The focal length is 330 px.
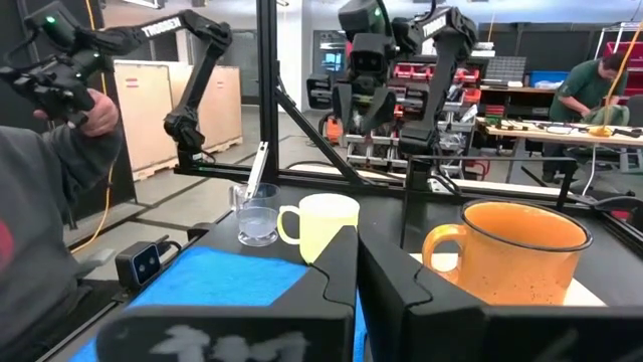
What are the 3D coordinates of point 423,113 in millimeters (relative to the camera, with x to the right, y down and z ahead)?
(219, -148, 698)

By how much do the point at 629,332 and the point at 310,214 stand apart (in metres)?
0.410

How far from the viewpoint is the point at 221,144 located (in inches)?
144.39

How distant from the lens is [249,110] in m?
4.503

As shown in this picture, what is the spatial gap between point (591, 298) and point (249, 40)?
4535 millimetres

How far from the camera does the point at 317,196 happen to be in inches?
19.05

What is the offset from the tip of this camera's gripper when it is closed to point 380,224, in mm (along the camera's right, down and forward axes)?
(98, 63, 498)

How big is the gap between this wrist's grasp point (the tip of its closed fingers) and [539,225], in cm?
31.9

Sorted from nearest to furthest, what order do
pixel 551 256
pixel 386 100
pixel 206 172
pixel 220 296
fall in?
1. pixel 551 256
2. pixel 220 296
3. pixel 386 100
4. pixel 206 172

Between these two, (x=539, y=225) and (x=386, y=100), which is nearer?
(x=539, y=225)

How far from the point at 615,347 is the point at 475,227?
292 mm

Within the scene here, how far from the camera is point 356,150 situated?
2313 mm

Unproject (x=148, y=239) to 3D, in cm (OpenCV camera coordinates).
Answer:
(-103.7, 34.7, 190.2)

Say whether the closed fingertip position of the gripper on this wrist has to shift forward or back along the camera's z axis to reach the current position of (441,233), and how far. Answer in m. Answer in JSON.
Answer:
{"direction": "forward", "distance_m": 0.222}

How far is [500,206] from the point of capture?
361 mm

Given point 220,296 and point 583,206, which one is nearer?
point 220,296

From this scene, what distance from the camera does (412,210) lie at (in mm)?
672

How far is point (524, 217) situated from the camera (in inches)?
13.83

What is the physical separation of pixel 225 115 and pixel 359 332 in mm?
3616

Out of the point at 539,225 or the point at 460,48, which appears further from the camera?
the point at 460,48

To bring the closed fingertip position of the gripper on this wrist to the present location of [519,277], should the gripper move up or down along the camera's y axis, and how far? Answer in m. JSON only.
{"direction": "down", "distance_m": 0.067}

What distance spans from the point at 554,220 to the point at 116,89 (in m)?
2.698

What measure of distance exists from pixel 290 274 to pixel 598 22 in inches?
181.64

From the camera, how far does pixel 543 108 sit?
11.455ft

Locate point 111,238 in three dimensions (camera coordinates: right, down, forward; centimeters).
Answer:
(-126.3, 34.2, 190.5)

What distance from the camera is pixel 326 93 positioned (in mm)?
490

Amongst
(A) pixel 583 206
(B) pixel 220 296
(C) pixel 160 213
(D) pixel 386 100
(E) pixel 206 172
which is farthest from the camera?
(C) pixel 160 213
